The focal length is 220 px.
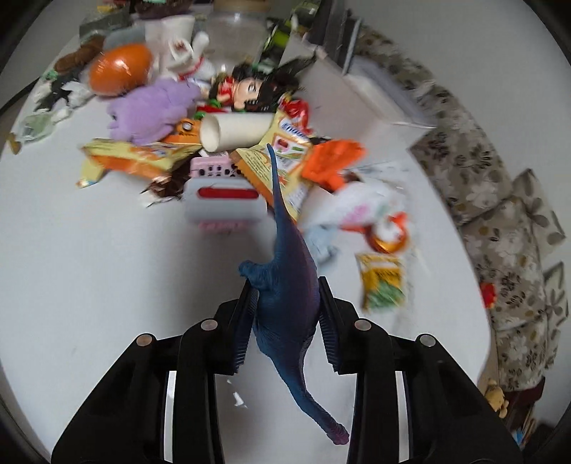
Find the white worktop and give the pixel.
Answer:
(89, 268)

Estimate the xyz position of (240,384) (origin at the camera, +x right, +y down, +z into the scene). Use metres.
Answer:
(-0.038, 0.124, 0.144)

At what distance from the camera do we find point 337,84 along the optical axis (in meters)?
0.23

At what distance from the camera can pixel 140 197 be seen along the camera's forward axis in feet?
0.58

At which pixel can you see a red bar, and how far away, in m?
(228, 193), 0.169 m

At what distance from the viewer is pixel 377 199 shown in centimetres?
20.5

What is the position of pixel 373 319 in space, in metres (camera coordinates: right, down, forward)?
(0.092, 0.093, 0.208)

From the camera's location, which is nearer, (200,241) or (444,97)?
(200,241)

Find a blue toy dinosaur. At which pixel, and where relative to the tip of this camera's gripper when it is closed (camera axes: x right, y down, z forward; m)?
(285, 296), offset (0.000, -0.008, -0.040)

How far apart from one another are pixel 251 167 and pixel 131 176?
132 millimetres

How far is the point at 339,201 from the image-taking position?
0.623 ft

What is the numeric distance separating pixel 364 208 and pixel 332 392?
0.18 metres

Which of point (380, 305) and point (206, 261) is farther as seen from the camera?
point (380, 305)

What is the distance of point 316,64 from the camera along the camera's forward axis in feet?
0.79

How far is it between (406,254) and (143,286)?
0.30m

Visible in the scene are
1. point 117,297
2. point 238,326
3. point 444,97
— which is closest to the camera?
point 238,326

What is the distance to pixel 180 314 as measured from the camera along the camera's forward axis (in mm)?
153

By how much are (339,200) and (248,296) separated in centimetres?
12.7

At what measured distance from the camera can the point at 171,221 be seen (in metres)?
0.18

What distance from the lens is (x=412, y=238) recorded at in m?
0.28
